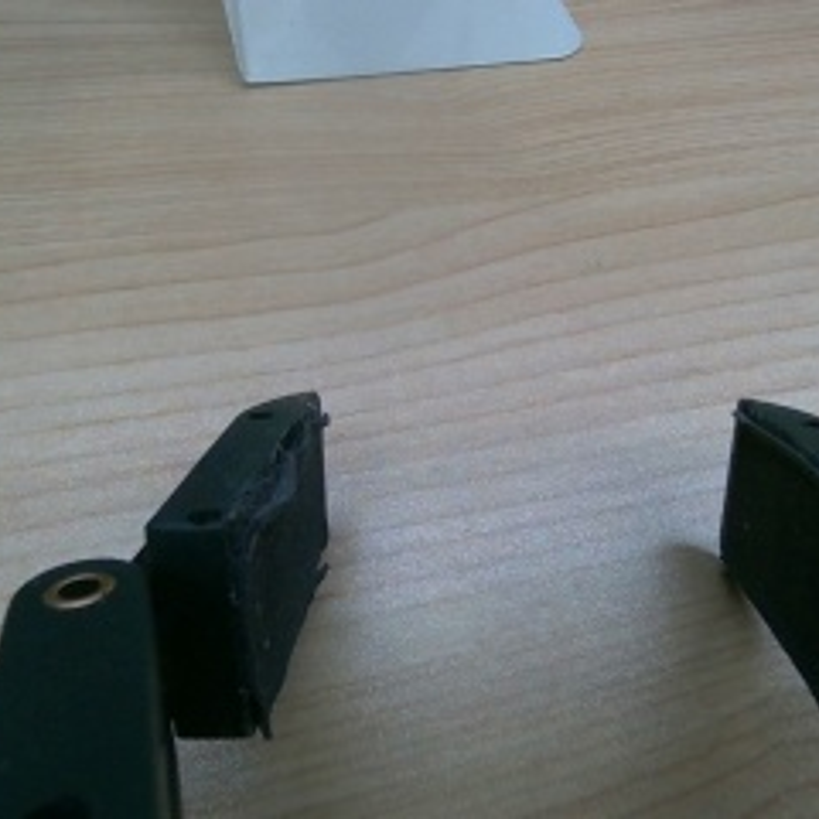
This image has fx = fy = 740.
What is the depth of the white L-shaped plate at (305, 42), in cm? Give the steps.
Real size ≈ 8.4 cm
Opposite edges: (237, 42), (578, 42)
Apparent size = 578 − 237 = 341 px
Distance from the camera = focal length × real size ÷ apparent size = 740 × 8.4 ÷ 341 = 18.2 cm
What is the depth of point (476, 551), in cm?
10.8
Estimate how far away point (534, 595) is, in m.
0.104
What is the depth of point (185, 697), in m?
0.069
